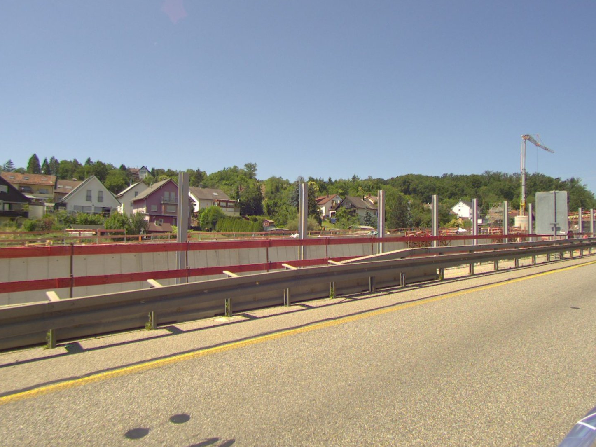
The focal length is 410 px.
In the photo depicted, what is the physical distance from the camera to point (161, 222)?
2800 inches

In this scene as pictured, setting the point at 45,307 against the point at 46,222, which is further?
the point at 46,222

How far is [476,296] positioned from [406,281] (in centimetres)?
186

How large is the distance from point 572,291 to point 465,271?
3964mm

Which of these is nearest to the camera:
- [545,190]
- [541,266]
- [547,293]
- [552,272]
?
[547,293]

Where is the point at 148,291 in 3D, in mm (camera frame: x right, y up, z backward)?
(-12031, -5234, -32031)

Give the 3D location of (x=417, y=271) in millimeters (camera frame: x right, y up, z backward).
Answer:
(3154, -1228, -11247)

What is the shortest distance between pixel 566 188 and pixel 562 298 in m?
14.1

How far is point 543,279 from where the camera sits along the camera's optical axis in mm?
12028

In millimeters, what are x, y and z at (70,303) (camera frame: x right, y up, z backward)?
(-16241, -5471, -27849)

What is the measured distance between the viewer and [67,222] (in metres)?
64.8

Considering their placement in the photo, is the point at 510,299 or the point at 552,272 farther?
the point at 552,272

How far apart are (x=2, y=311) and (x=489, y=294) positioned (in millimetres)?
28311

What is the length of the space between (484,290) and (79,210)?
79545 mm

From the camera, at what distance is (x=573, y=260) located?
1877cm

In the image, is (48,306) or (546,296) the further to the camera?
(48,306)

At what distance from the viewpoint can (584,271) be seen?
1433 centimetres

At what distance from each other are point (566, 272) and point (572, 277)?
1.64 metres

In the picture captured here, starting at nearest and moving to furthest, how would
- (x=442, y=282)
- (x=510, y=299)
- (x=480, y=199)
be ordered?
(x=510, y=299), (x=442, y=282), (x=480, y=199)

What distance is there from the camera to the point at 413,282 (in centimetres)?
1091

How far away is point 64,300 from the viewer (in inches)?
1087

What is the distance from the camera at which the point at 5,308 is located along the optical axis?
25060mm

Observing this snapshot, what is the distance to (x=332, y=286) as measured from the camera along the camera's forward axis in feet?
28.2
